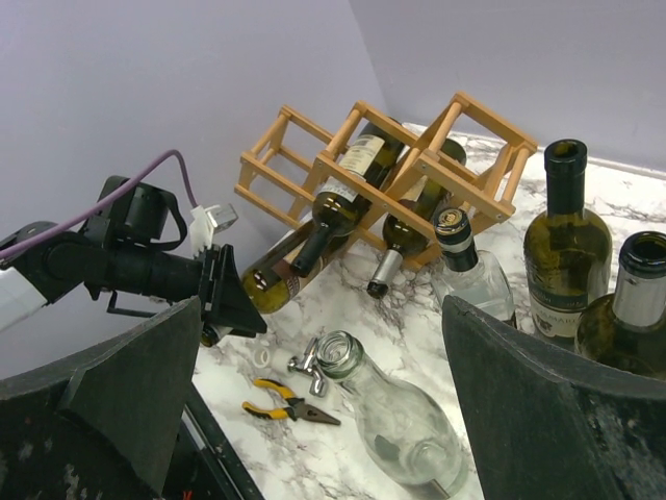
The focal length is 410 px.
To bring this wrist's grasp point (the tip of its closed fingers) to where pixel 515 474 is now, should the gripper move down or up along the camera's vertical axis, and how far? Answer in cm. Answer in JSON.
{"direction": "down", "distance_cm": 2.8}

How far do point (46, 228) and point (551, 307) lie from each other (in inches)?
20.33

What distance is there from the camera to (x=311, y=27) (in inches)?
30.47

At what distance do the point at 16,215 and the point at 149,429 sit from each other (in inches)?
25.02

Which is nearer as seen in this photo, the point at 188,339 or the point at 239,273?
the point at 188,339

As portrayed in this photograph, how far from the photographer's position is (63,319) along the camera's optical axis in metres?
0.69

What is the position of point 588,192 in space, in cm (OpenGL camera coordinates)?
(39.3, 9.5, -62.9)

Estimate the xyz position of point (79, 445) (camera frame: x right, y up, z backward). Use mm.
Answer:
(-51, -38, -79)

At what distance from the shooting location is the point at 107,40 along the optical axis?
57.9 cm

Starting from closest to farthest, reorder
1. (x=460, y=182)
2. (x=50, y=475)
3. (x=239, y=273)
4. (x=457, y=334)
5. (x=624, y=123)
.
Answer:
(x=50, y=475) < (x=457, y=334) < (x=460, y=182) < (x=624, y=123) < (x=239, y=273)

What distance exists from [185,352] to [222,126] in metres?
0.67

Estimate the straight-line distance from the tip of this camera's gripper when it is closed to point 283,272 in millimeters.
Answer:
424

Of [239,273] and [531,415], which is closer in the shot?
[531,415]

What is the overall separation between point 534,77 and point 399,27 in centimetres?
27.5

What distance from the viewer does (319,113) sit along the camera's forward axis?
85.4 cm

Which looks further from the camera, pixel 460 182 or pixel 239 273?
pixel 239 273

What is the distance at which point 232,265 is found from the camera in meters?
0.52

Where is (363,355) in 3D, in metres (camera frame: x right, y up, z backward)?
(0.018, -0.069, -0.273)

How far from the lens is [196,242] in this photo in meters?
0.54

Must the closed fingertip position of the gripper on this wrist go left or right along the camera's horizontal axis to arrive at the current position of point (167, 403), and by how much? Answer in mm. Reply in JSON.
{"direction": "left", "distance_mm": 43}

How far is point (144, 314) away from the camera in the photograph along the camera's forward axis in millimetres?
617

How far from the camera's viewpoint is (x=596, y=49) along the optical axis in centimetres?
55.1

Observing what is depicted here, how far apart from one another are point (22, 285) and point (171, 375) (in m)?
0.36

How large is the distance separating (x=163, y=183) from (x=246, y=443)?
1.447ft

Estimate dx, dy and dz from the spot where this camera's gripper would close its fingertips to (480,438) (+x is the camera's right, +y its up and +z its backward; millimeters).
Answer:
(45, -30, 40)

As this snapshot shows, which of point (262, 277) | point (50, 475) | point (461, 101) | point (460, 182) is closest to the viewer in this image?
point (50, 475)

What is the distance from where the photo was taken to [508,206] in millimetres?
461
